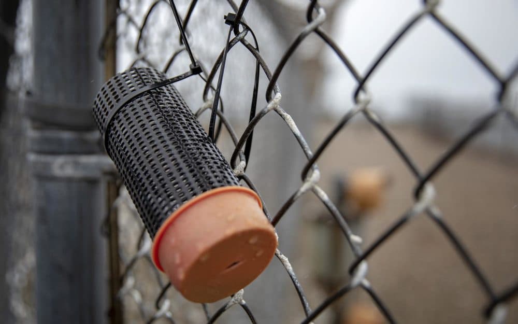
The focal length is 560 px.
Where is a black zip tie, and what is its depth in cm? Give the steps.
Position in the image: (142, 92)
Edges: (102, 130), (198, 62)
Apparent size = √((198 − 102)² + (130 − 62)²) = 118 px
Physical size ≈ 6.2 cm
Distance = focal length × physical size / apparent size = 560 × 6.2 / 118 = 29.4 cm
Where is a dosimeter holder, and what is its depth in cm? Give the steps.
Position in the image: (182, 188)
Edges: (118, 74), (240, 287)
Apparent size = √((240 − 118)² + (287 − 74)²) = 245 px
Physical size ≈ 11.7 cm
Distance = focal length × physical size / apparent size = 560 × 11.7 / 245 = 26.7 cm
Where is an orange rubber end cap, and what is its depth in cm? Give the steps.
Position in the image: (215, 244)
Edges: (167, 275), (262, 212)
Apparent size = √((262 − 167)² + (275 − 212)²) = 114 px
Physical size ≈ 5.1 cm
Distance = focal length × physical size / apparent size = 560 × 5.1 / 114 = 25.1 cm
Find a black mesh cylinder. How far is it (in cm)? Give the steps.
Position in the image: (157, 145)
Edges: (116, 75), (189, 198)
Apparent size = √((189 − 116)² + (198 − 75)²) = 143 px
Physical size ≈ 7.1 cm
Distance = focal length × physical size / apparent size = 560 × 7.1 / 143 = 27.8 cm
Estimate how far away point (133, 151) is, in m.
0.280
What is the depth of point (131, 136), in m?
0.283
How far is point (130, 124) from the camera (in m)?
0.287
